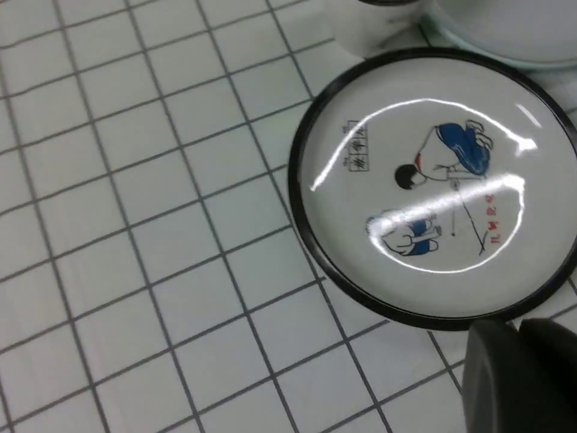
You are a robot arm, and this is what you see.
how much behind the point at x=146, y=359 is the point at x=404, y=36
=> about 6.8 cm
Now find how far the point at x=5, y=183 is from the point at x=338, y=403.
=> about 25.1 cm
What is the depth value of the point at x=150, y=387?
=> about 31.6 cm
